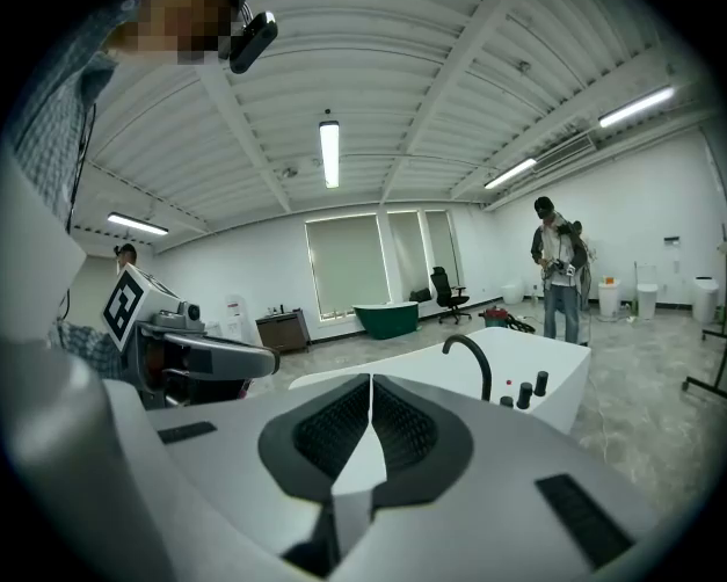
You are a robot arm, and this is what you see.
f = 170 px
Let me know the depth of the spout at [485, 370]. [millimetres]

~379 millimetres

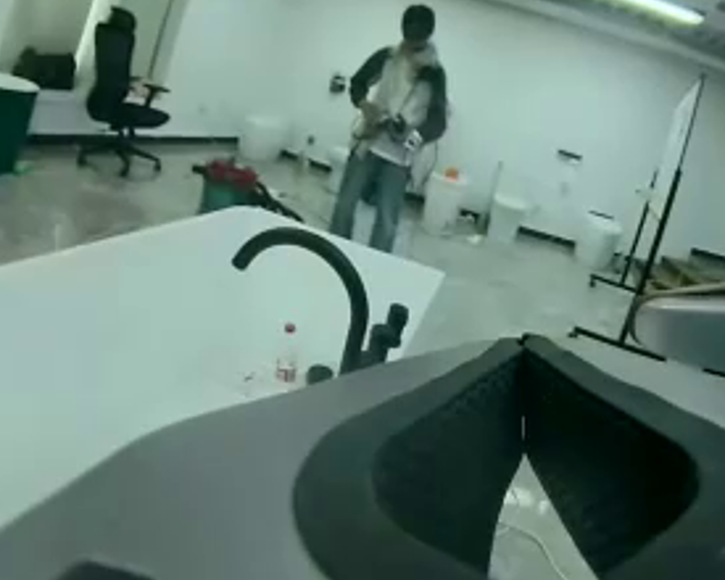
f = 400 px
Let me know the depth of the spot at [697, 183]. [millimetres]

~3359 millimetres

